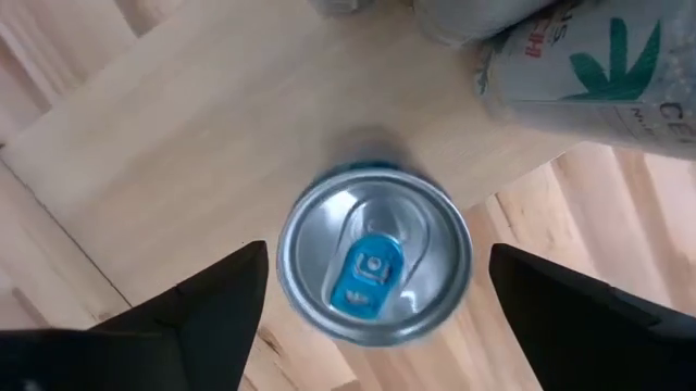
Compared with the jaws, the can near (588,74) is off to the right.
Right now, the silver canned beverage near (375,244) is 1.7cm from the gripper tips.
